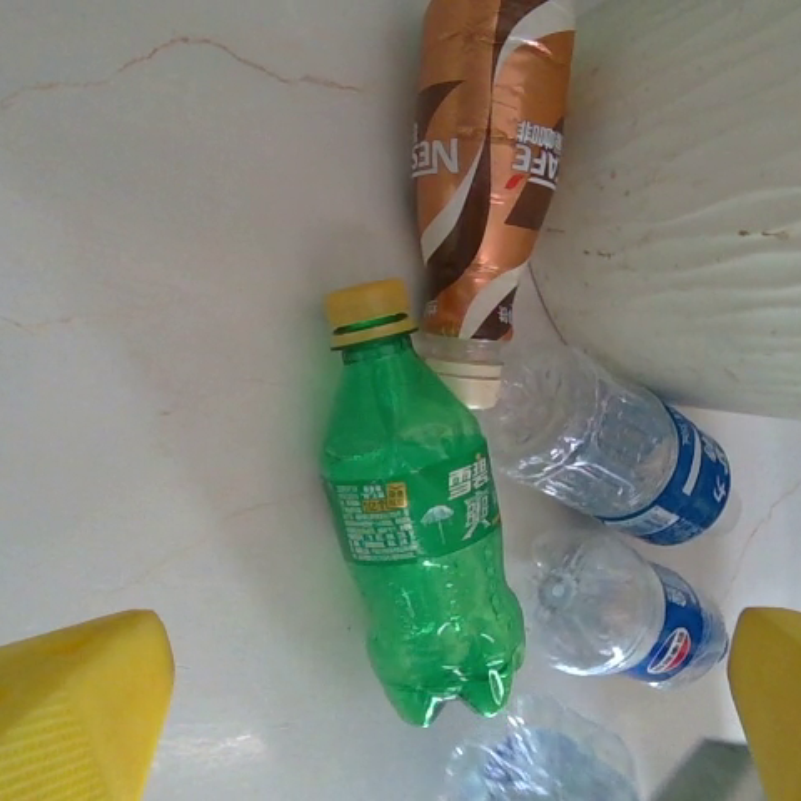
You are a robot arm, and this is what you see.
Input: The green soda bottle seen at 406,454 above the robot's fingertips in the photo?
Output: yes
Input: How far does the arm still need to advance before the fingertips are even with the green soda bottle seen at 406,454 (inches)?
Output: 4.8
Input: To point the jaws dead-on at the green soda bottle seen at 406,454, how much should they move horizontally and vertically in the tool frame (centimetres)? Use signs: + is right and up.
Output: (-1.3, -4.0)
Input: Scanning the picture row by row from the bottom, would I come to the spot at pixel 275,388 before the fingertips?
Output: no
